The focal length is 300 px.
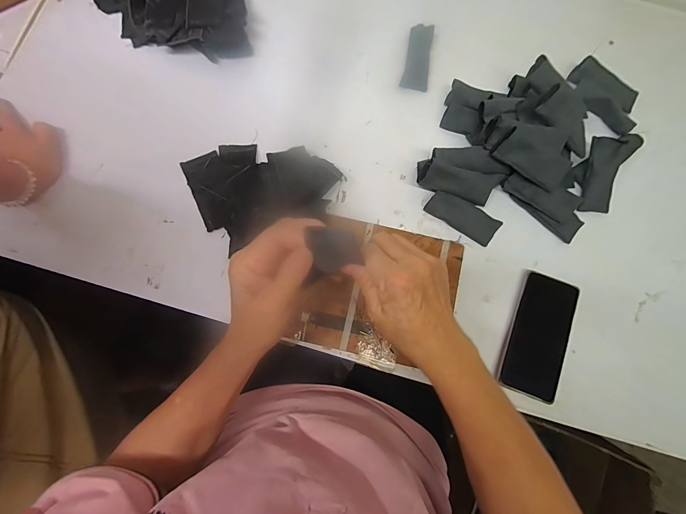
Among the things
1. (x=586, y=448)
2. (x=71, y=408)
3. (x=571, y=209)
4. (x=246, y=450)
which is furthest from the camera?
(x=586, y=448)

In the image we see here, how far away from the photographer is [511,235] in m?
0.435

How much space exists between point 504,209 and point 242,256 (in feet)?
1.243

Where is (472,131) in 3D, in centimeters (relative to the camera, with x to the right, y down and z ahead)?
(19.1, -18.5, 44.7)

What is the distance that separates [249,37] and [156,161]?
24.3cm

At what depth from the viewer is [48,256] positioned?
0.434 m

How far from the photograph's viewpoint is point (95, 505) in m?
0.210

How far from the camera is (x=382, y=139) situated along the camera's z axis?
18.21 inches

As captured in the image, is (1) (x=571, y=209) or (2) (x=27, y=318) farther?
(2) (x=27, y=318)

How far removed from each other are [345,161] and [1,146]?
1.627 ft

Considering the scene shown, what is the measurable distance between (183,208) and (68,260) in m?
0.181

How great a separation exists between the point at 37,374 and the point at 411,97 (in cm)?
69.3

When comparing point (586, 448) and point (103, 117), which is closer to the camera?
point (103, 117)

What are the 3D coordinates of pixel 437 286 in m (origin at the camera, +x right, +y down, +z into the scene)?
(0.074, 0.023, 0.237)

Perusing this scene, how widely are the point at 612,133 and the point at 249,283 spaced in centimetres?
57.6

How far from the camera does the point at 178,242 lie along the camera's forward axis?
1.417 feet

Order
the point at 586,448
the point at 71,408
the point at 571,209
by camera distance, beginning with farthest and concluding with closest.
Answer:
1. the point at 586,448
2. the point at 71,408
3. the point at 571,209

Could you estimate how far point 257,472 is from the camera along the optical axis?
257mm

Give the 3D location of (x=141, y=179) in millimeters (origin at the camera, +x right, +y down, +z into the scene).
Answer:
(-296, -113, 445)

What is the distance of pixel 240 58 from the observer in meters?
0.480

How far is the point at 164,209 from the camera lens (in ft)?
1.434

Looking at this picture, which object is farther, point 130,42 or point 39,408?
point 130,42

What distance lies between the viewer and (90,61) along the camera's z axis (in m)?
0.484
